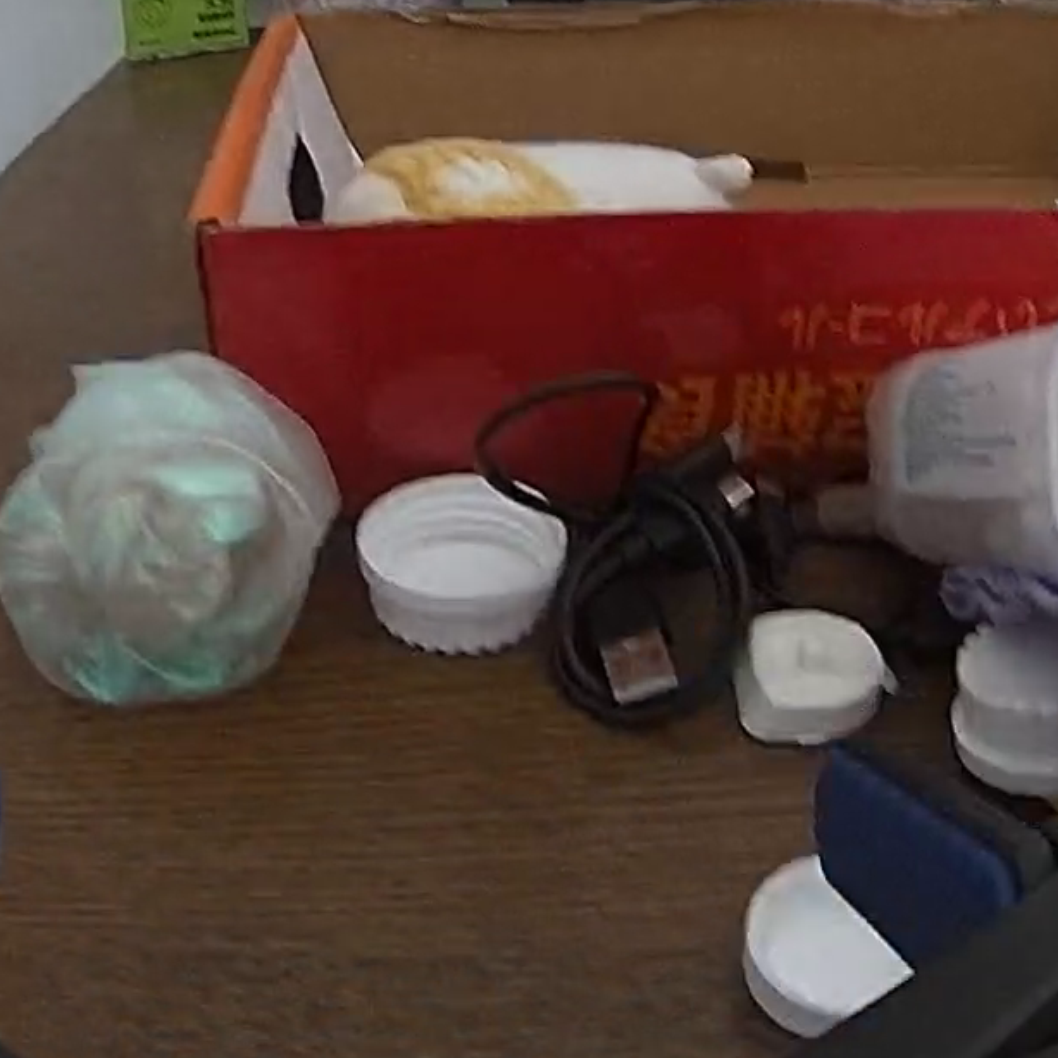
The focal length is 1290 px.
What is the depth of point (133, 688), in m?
0.240
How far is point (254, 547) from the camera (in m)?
0.228
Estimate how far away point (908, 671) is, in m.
0.237
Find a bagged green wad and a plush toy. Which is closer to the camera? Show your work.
Bagged green wad: pixel (152, 553), depth ≈ 22.4 cm
Plush toy: pixel (529, 176), depth ≈ 32.5 cm
Comparison: 22.4 < 32.5
Answer: bagged green wad
